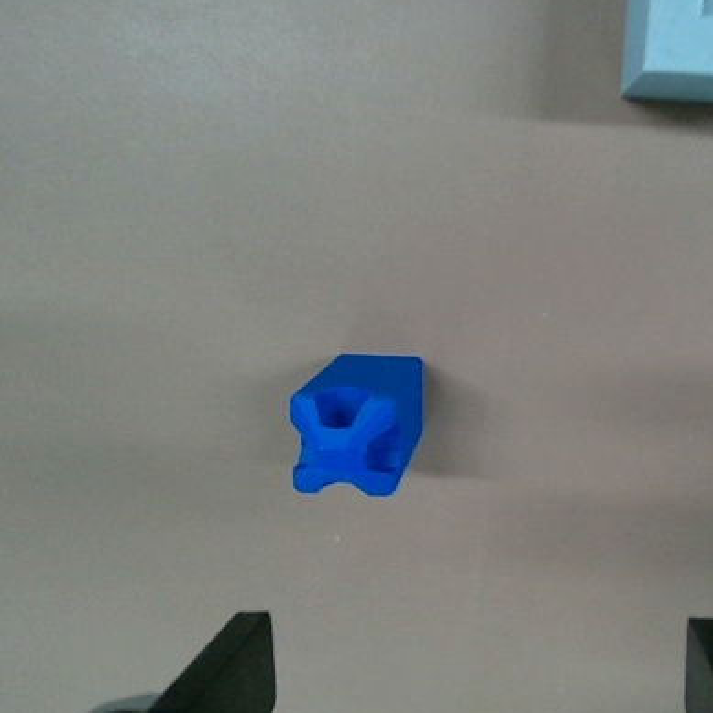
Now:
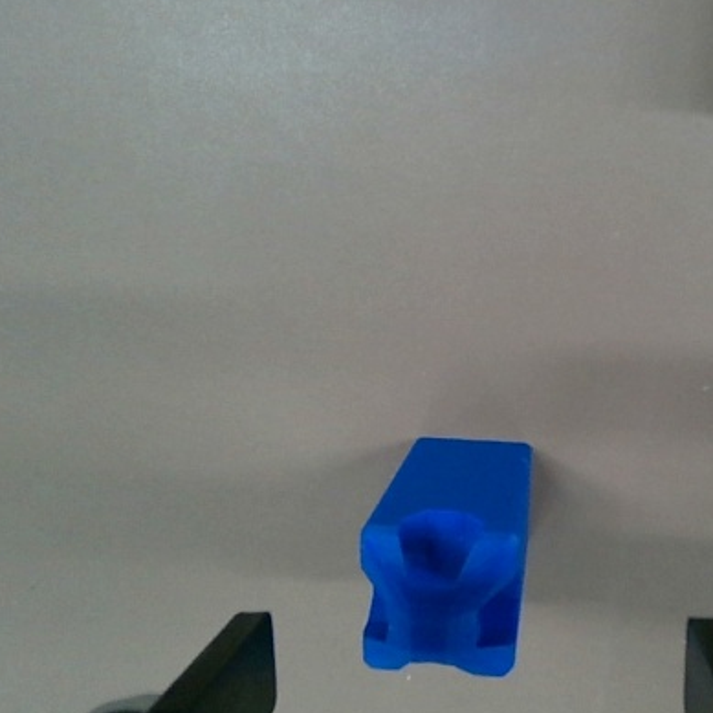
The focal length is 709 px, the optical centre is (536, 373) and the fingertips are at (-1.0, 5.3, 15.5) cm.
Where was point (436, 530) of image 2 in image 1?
[343, 401]
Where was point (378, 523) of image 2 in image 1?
[302, 393]
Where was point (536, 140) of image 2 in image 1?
[417, 138]
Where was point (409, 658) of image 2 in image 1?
[324, 482]
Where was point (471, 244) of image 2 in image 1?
[374, 213]
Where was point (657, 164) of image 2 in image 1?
[503, 155]
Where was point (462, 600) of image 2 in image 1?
[357, 438]
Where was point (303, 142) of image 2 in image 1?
[251, 139]
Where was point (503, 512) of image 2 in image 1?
[391, 390]
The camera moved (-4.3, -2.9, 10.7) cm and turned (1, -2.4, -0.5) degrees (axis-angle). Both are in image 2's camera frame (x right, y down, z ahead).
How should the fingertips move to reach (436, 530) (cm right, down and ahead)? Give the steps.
Same point in image 1: (343, 401)
Lens distortion: small
With the camera's turn undone = (343, 401) rotated by (-1, 2.4, 0.5) degrees = (374, 412)
Shift in y = 412 - 530 = -118 px
Pixels from centre = 412 - 373 = 39 px
Depth = (focal length * move down - pixels from centre * move ahead) / shift = (709 * (-2.9) - 39 * 10.7) / (-118) = (-2056.1 - 417.3) / (-118) = -2473.4 / (-118) = 21.0 cm
Right of the camera = (x - centre x) * depth / focal length = (436 - 536) * 21.0 / 709 = -3.0 cm
Down from the camera = (y - centre y) * depth / focal length = (530 - 373) * 21.0 / 709 = 4.7 cm
From the fingertips = (right, down, depth) - fingertips = (-3.0, 4.7, 21.0) - (-1.0, 5.3, 15.5) = (-2.0, -0.6, 5.5) cm
Between the fingers? no
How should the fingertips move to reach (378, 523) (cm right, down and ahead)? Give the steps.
Same point in image 1: (302, 393)
Lens distortion: small
With the camera's turn undone = (302, 393) rotated by (-1, 2.4, 0.5) degrees = (334, 403)
Shift in y = 403 - 523 = -120 px
Pixels from centre = 403 - 373 = 30 px
Depth = (focal length * move down - pixels from centre * move ahead) / shift = (709 * (-2.9) - 30 * 10.7) / (-120) = (-2056.1 - 321) / (-120) = -2377.1 / (-120) = 19.8 cm
Right of the camera = (x - centre x) * depth / focal length = (378 - 536) * 19.8 / 709 = -4.4 cm
Down from the camera = (y - centre y) * depth / focal length = (523 - 373) * 19.8 / 709 = 4.2 cm
From the fingertips = (right, down, depth) - fingertips = (-4.4, 4.2, 19.8) - (-1.0, 5.3, 15.5) = (-3.4, -1.1, 4.3) cm
Between the fingers? no
